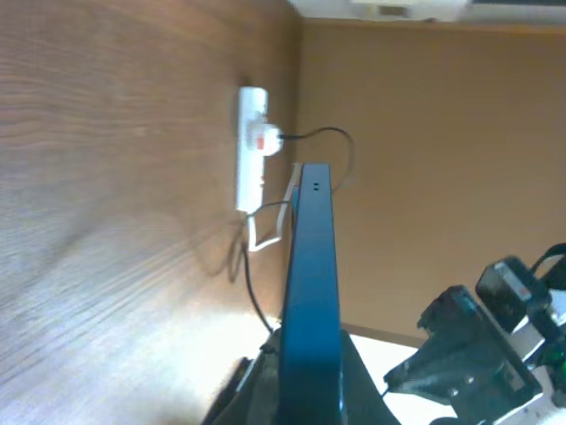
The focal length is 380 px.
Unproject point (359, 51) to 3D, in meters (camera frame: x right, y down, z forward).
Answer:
(0.187, -0.395, 0.923)

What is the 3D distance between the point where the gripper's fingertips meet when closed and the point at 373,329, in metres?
1.045

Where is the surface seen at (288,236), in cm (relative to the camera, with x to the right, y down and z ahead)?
(1.7, 6.7, 106.7)

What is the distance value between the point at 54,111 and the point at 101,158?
58mm

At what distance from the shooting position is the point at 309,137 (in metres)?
1.001

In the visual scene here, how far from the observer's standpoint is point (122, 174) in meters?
0.370

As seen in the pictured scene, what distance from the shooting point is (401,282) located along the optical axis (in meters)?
1.005

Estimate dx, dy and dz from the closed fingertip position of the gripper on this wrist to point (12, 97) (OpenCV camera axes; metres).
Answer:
(-0.181, -0.108, 0.166)

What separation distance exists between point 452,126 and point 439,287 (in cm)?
41.4

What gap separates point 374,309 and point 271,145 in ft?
2.065

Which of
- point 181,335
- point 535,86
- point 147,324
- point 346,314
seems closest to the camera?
point 147,324

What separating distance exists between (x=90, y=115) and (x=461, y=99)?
2.668 ft

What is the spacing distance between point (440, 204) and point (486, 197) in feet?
0.359

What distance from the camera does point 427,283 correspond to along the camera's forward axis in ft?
3.225

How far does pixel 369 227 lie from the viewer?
0.997 metres

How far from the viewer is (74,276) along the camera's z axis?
329mm

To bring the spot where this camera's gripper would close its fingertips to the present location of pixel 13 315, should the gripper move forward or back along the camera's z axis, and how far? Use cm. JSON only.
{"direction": "forward", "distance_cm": 18.5}

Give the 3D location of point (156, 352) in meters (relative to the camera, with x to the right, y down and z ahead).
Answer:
(-0.148, 0.165, 0.465)

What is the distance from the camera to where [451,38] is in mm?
855

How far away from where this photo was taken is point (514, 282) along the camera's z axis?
0.834 feet

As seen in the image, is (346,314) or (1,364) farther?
(346,314)

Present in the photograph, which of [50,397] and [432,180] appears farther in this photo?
[432,180]

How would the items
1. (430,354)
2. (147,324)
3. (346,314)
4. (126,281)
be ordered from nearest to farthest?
(430,354) → (126,281) → (147,324) → (346,314)

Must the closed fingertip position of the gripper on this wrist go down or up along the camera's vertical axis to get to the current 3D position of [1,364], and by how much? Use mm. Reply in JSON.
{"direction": "down", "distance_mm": 69}

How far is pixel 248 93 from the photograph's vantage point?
617mm

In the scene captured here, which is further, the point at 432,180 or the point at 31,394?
the point at 432,180

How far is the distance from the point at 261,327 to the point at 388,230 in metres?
0.402
